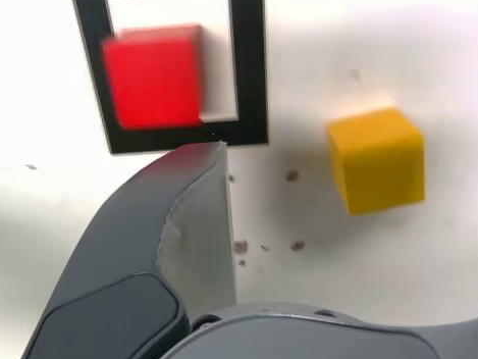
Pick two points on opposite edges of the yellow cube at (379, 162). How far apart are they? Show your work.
True size: about 5.8 cm
Edge pixels: (368, 109), (389, 207)
Apparent size = sqrt((389 - 368)^2 + (207 - 109)^2) = 100 px
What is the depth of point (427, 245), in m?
0.272
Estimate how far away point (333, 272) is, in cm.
28.8
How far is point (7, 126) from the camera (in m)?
0.238
